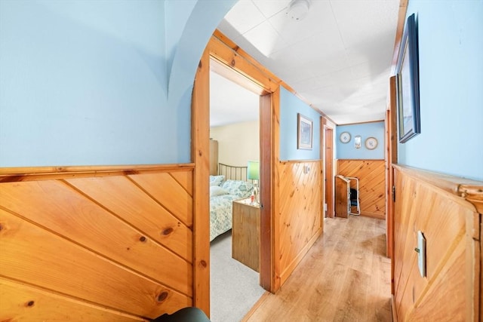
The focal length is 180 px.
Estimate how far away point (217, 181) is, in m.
4.541
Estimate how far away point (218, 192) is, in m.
3.684
